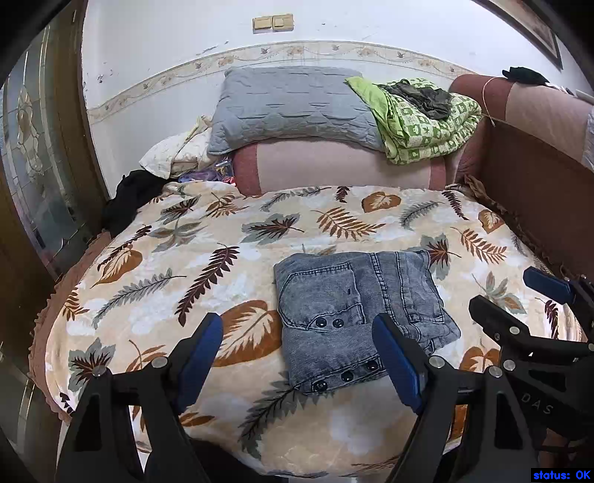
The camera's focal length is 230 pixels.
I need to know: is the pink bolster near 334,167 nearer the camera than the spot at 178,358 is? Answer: no
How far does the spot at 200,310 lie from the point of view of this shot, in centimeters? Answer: 35.7 cm
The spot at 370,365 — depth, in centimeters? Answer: 24.4 cm
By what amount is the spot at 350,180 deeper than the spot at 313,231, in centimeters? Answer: 19.7 cm
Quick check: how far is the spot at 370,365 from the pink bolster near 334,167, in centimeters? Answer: 63.9 cm
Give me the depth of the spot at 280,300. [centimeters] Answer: 33.6 cm
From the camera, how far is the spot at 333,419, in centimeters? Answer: 21.9 cm
